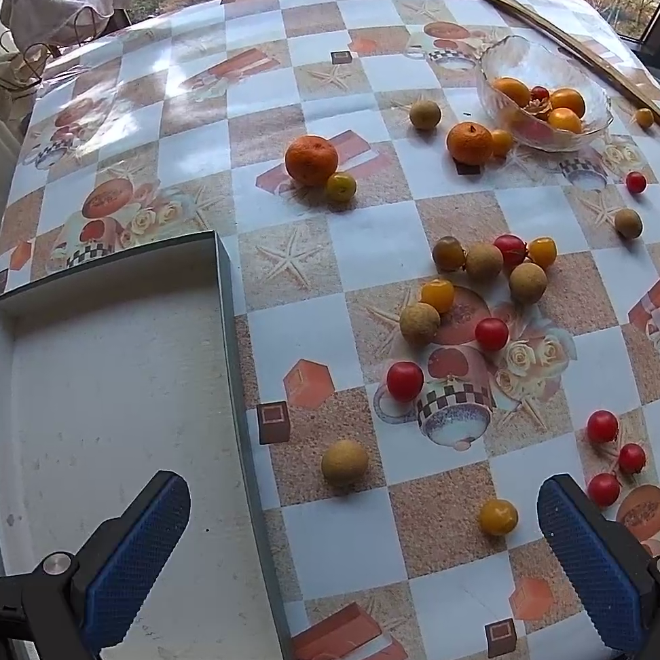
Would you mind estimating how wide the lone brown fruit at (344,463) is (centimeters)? 2.8 cm
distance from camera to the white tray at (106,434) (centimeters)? 24.5 cm
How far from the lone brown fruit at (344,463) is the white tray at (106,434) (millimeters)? 165 mm
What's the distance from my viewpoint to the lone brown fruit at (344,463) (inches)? 9.1 in
